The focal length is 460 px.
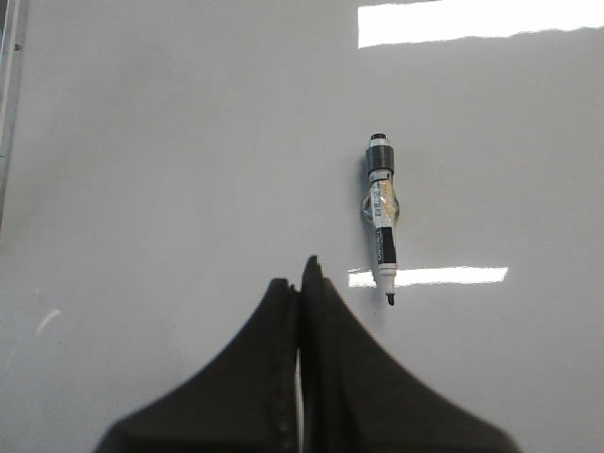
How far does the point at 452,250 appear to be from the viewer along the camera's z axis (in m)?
0.378

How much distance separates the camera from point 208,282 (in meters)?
0.378

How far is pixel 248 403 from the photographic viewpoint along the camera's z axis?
0.211ft

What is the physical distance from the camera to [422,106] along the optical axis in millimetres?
412

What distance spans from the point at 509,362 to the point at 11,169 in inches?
17.36

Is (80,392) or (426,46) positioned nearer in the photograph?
(80,392)

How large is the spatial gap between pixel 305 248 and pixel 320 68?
0.167 m

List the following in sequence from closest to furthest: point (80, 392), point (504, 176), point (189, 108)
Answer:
point (80, 392) → point (504, 176) → point (189, 108)

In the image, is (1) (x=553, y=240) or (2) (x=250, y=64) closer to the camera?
(1) (x=553, y=240)

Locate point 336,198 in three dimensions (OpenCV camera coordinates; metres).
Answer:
(0.029, -0.006, 0.393)

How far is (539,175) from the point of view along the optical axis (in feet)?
1.284

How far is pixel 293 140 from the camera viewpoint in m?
0.408

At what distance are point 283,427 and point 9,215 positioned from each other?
16.41 inches

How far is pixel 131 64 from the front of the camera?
1.416 feet

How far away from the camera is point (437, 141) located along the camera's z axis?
1.321 feet

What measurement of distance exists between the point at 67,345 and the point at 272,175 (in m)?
0.213

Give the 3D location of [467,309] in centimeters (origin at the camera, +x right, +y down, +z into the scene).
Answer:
(12.9, 8.1, 36.5)

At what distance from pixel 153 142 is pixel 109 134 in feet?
0.131

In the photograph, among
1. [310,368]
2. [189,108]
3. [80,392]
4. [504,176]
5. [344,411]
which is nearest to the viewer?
[344,411]

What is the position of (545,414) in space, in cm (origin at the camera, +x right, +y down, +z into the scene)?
(17.9, 15.5, 34.5)

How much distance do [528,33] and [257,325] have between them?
0.432m

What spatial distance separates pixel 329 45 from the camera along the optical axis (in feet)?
1.412

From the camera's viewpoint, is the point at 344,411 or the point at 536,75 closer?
the point at 344,411
